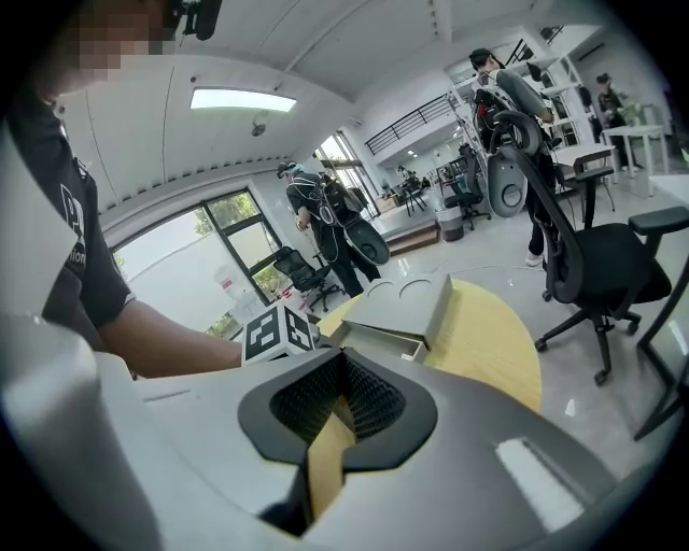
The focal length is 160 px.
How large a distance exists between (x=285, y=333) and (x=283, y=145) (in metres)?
3.747

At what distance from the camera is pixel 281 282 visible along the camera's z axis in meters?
3.015

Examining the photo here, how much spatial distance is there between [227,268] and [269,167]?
2.282m

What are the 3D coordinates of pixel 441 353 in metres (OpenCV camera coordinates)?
(0.172, 0.147, 0.247)

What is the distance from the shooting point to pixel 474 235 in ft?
5.928

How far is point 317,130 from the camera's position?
262.7 centimetres

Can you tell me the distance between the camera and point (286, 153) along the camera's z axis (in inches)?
118.10

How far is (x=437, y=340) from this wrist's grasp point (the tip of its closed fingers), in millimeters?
260

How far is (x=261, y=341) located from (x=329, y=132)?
375.3 cm

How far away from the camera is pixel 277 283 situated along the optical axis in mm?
2938

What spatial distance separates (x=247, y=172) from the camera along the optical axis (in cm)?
245.9

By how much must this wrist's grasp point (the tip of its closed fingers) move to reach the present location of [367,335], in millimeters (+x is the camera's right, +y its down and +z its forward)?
(63, 105, 277)

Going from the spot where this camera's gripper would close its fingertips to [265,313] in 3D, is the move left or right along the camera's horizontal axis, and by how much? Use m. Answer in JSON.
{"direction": "left", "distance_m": 0.090}

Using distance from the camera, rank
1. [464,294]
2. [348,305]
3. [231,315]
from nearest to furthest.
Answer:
[464,294], [348,305], [231,315]

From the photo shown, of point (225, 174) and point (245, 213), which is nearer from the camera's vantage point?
point (225, 174)

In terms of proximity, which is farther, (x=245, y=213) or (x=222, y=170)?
(x=245, y=213)

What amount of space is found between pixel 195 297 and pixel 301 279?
1.716 m

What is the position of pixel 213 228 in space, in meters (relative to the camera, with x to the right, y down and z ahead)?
(-2.209, -0.715, 2.264)

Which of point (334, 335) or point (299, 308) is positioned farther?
point (299, 308)

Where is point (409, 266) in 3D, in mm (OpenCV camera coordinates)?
(887, -66, 2147)

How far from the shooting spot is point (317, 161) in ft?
12.985

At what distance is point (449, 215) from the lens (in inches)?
75.13

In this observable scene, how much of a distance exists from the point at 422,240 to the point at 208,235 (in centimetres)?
352.0

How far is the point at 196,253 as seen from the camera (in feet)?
6.747

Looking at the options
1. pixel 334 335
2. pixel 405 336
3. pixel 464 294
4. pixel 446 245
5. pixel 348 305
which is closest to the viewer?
pixel 405 336

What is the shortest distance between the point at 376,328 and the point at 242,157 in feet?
11.201

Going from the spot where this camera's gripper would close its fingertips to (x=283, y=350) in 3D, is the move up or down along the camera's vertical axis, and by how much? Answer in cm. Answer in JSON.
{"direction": "down", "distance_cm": 2.2}
